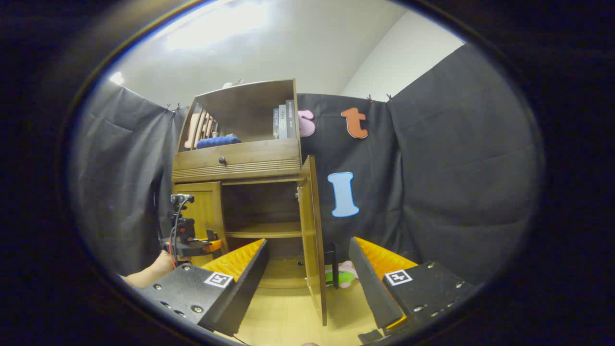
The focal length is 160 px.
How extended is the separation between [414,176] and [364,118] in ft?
2.006

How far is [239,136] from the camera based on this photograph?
3.093 feet

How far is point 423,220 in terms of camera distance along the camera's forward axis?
0.747m

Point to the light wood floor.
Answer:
[283, 313]

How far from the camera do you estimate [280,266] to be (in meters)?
0.779

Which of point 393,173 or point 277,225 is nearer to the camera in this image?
point 277,225

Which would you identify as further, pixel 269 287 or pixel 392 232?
pixel 392 232

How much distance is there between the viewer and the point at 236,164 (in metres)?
0.508

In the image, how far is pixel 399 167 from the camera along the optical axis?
97.3cm

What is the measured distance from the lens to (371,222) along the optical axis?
3.007ft

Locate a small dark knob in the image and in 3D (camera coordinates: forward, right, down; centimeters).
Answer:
(221, 160), at (48.9, -31.1, -6.7)

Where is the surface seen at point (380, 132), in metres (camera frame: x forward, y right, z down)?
(1.038, 0.549, -0.383)

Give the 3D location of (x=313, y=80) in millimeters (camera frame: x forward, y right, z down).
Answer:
(2075, 79, -1784)

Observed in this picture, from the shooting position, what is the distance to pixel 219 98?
69.2 cm

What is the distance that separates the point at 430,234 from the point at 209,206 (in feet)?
3.873

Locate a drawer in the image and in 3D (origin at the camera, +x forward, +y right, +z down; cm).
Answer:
(259,154), at (52.3, -17.4, -8.8)

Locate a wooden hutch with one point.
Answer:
(250, 107)

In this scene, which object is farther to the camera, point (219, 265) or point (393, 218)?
point (393, 218)

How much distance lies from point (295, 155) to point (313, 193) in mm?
324

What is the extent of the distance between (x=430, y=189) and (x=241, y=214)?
1.177 meters

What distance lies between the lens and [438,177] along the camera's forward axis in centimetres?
66.2

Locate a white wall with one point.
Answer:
(403, 58)
